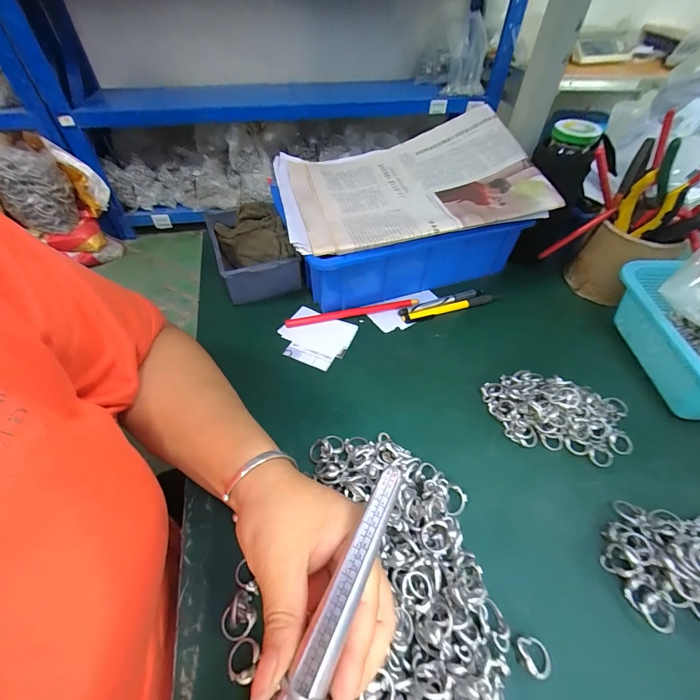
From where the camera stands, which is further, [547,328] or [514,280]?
[514,280]

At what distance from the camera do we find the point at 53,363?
192 millimetres

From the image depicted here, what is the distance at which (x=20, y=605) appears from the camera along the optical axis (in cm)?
14.3

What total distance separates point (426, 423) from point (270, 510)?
0.185 meters

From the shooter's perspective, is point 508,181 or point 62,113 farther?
point 62,113

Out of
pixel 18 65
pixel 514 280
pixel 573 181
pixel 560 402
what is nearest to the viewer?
pixel 560 402

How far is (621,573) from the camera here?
9.81 inches

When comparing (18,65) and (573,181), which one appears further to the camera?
(18,65)

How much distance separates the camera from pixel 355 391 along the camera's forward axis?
34.9 cm

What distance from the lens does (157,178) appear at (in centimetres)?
233.1

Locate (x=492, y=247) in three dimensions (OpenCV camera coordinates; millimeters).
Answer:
(176, -127, 421)

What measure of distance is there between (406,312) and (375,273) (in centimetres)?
6.2

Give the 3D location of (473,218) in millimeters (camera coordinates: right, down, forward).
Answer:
(133, -142, 366)

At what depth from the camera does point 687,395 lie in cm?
31.2

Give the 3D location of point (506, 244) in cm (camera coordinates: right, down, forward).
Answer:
(19.8, -13.3, 43.0)

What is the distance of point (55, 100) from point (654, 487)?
264.1 centimetres

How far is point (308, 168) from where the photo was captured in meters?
0.495

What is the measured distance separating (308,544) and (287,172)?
0.468 metres

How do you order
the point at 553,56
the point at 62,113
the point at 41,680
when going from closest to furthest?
the point at 41,680
the point at 553,56
the point at 62,113

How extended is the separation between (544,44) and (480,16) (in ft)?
3.820

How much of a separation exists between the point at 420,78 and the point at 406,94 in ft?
0.988

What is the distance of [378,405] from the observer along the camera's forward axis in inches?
13.30

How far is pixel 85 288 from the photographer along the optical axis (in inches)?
8.62
